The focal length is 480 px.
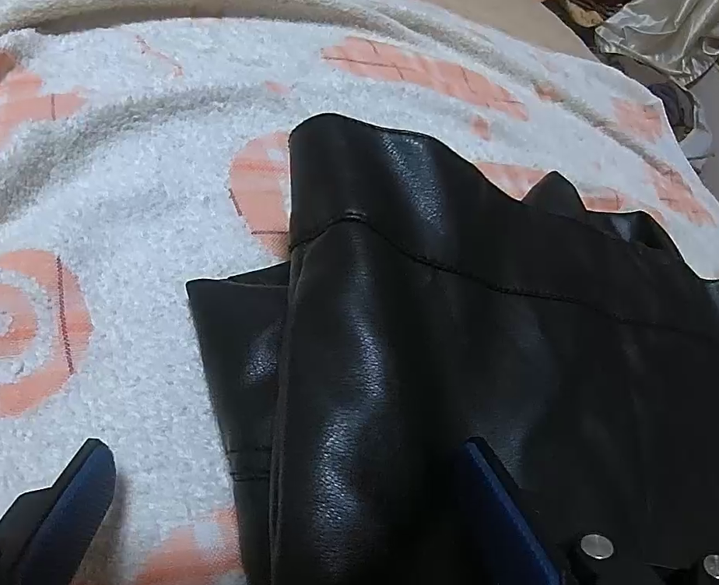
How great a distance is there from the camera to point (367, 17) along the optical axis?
338 millimetres

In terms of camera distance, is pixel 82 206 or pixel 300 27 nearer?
pixel 82 206

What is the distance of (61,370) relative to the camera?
0.410 feet

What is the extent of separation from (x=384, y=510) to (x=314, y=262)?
6.7 centimetres

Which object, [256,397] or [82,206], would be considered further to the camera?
[82,206]

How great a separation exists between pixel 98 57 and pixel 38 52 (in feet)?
0.118

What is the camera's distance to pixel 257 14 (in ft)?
0.962

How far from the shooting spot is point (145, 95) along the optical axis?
0.662ft

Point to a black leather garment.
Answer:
(437, 354)

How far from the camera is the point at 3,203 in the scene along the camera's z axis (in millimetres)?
142

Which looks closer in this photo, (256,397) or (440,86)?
(256,397)

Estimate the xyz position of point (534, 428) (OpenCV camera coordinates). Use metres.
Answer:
(0.056, 0.041, 0.140)

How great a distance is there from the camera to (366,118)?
0.878 feet

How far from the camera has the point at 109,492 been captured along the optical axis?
104 mm

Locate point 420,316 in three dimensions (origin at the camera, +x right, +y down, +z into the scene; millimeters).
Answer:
(17, 6, 132)

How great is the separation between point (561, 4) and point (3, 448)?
5.660ft

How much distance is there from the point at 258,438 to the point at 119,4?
270 mm

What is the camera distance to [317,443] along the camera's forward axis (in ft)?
0.346
